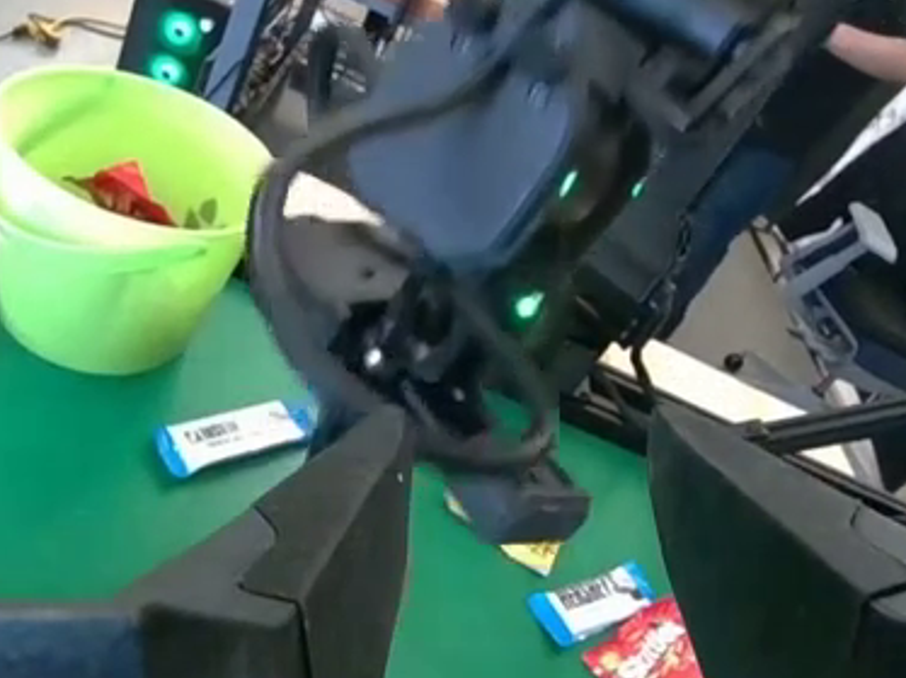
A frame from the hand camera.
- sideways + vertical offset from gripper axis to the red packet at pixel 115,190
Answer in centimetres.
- 20.4 cm to the left, then 2.9 cm down
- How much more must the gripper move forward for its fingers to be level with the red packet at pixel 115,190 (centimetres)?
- 32.6 cm
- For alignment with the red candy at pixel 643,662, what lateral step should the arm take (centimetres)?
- 8.7 cm to the right
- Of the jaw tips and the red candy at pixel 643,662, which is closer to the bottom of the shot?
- the red candy at pixel 643,662
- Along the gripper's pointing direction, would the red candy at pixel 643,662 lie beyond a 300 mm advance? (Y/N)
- N
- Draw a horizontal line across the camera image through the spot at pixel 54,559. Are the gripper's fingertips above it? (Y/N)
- Y
